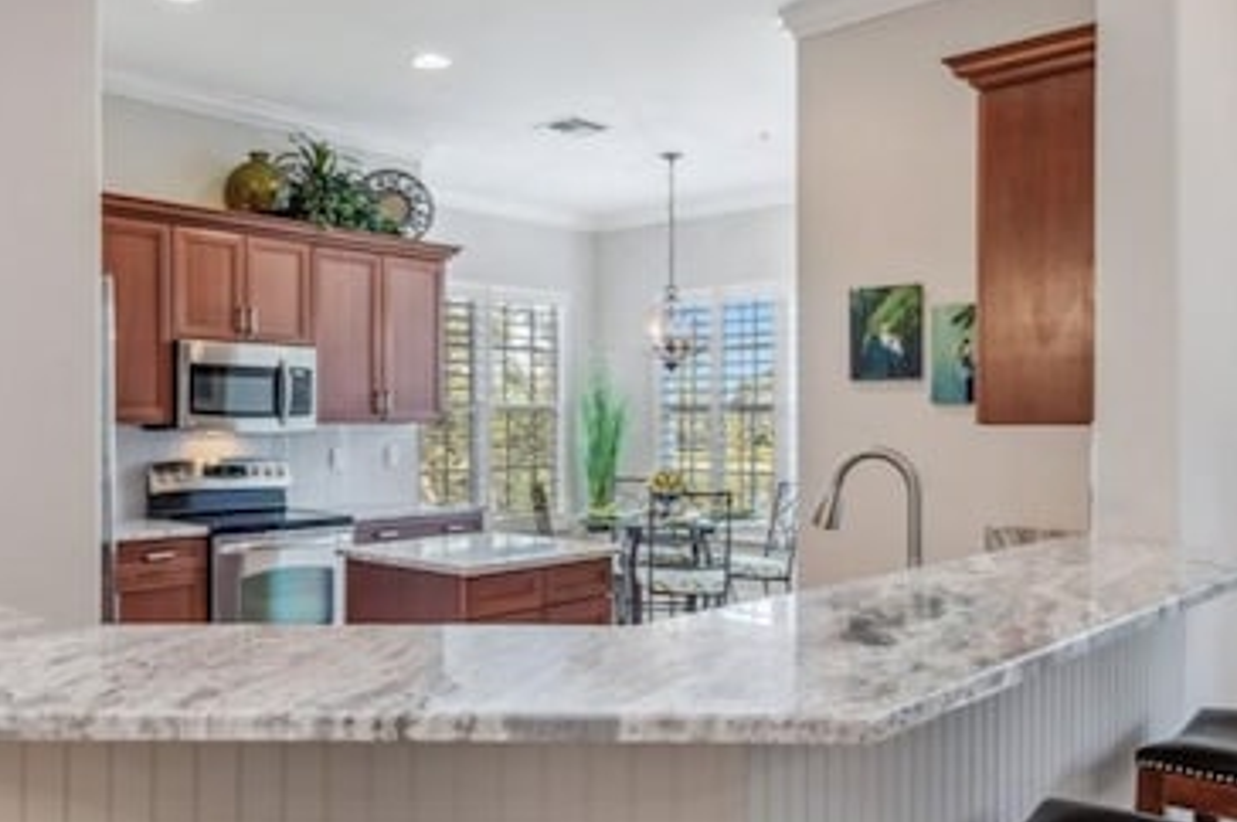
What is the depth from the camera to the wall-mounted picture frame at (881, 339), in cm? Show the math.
Edge pixels: (886, 284), (886, 382)
True size parallel to the image plane ~ 36.5 cm
Apparent size = 382 - 284 = 98 px
Focal length ~ 1170 px
Distance = focal length * true size / apparent size = 1170 * 36.5 / 98 = 435.8 cm
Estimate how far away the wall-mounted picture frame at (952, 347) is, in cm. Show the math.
Edge pixels: (952, 301), (952, 407)
True size parallel to the image plane ~ 37.4 cm
Apparent size = 407 - 301 = 106 px
Distance = focal length * true size / apparent size = 1170 * 37.4 / 106 = 412.8 cm
